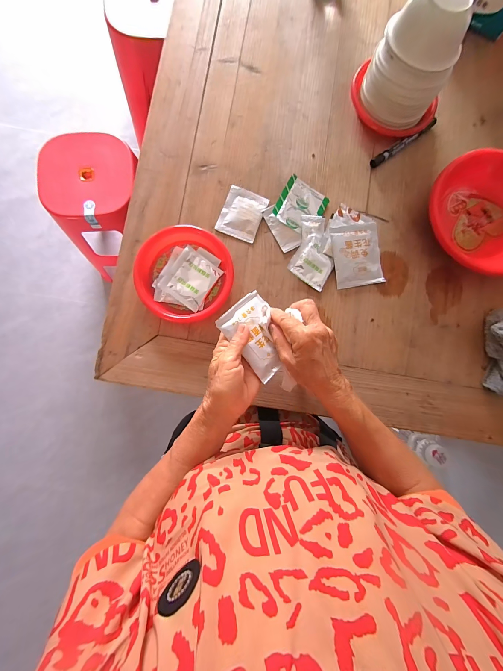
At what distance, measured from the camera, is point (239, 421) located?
415mm

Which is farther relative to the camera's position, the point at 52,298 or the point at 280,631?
the point at 52,298

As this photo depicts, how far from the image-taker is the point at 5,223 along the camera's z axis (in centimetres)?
119.5

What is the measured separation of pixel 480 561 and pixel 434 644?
110mm

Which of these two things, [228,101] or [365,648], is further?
[228,101]

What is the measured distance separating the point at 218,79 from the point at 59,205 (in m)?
0.64

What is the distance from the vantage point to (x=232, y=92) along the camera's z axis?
0.44 meters

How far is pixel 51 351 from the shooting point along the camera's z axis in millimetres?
1162

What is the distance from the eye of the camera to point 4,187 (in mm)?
1250

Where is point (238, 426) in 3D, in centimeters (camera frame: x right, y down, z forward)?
(-1.9, 13.8, 40.2)

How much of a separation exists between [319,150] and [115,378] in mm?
493

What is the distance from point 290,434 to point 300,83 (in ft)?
1.89

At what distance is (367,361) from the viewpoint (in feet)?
1.37

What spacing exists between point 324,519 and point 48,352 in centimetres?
133.9

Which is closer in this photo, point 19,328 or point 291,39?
point 291,39

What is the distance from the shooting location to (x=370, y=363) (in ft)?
1.37

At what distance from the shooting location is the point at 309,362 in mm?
305

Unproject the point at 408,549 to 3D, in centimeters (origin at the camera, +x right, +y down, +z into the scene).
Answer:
(12.9, 17.6, 21.8)

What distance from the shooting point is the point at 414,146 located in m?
0.45

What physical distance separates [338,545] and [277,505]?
0.209 ft

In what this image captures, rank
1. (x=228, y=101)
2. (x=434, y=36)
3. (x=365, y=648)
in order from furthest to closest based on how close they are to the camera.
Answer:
1. (x=228, y=101)
2. (x=434, y=36)
3. (x=365, y=648)

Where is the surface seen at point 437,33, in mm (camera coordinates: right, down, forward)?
(238, -387, 340)

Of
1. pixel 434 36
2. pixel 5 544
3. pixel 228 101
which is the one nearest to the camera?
pixel 434 36
